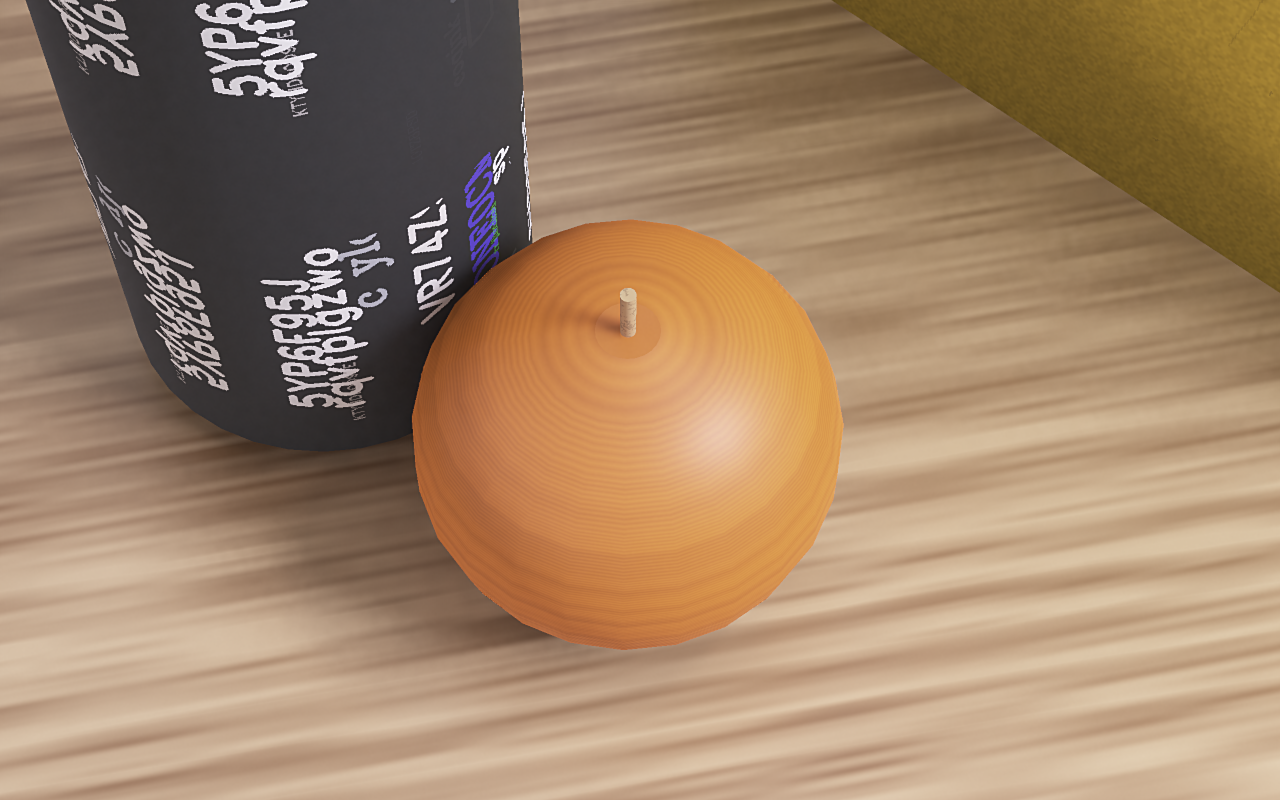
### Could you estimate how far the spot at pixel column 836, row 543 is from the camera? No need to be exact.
Close to 42 centimetres.

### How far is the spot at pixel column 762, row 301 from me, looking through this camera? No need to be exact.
The camera is 38 centimetres from the spot at pixel column 762, row 301.

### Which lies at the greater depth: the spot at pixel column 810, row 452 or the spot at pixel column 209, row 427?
Farther: the spot at pixel column 209, row 427

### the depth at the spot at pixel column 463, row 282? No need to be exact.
Maybe 40 centimetres.

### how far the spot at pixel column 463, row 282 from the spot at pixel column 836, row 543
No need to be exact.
About 8 centimetres.

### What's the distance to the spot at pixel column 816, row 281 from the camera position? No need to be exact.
It's roughly 45 centimetres from the lens.

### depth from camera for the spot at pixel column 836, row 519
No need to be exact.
Maybe 42 centimetres.

